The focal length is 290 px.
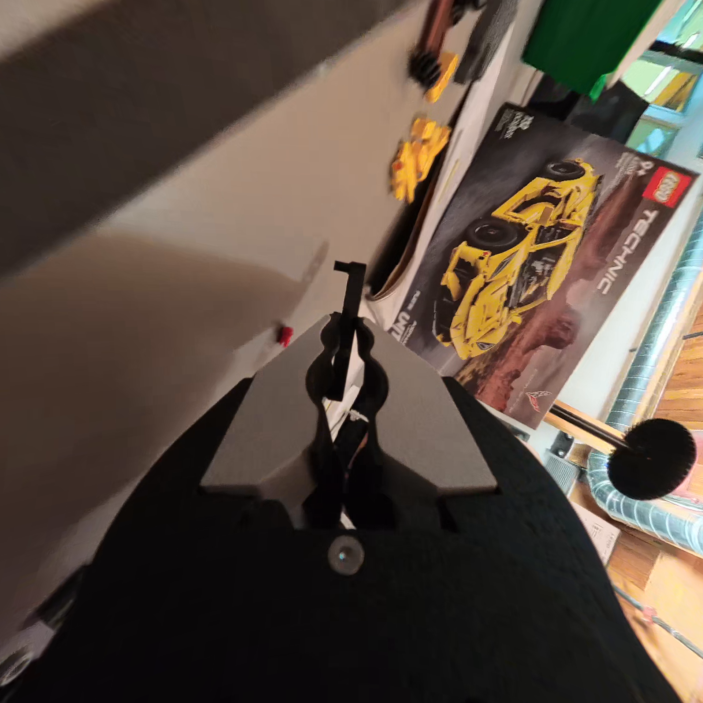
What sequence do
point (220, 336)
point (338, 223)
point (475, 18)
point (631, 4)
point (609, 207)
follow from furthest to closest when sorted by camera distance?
point (609, 207) → point (631, 4) → point (475, 18) → point (338, 223) → point (220, 336)

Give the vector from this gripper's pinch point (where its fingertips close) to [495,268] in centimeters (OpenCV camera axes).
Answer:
(20.5, -10.3, 26.7)

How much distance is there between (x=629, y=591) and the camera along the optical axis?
8.783 ft

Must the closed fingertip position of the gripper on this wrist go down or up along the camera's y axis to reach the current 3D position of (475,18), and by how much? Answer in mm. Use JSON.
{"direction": "up", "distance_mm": 175}

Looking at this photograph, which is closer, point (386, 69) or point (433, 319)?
point (386, 69)

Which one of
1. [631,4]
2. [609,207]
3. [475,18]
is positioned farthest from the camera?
[609,207]

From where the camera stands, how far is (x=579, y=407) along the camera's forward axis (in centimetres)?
347.9

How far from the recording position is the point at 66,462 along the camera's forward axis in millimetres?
72

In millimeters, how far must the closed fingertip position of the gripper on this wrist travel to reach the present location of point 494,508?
108

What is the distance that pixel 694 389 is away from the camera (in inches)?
122.41

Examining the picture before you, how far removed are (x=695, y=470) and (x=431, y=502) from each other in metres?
3.426

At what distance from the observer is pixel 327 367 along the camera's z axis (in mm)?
110

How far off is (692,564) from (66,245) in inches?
147.93

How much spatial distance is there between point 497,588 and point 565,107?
1292 mm

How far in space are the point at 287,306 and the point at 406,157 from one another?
0.110 m

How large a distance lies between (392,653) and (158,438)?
93mm

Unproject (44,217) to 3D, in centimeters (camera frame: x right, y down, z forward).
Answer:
(-4.8, -2.1, 4.6)

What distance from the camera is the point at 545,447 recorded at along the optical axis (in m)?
3.486

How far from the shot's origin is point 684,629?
6.953ft

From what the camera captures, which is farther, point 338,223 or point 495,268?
point 495,268

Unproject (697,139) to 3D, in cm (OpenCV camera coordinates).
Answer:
(458.7, -281.0, 391.2)

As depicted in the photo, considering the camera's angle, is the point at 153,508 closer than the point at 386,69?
Yes

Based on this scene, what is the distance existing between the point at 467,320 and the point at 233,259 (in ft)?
1.308

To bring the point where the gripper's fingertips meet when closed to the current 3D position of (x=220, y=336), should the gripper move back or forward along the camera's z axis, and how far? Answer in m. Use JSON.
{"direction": "back", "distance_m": 0.050}

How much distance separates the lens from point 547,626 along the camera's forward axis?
0.042m

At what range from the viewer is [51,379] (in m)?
0.059

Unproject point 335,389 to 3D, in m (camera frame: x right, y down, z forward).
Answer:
(-0.008, 0.018, 0.143)
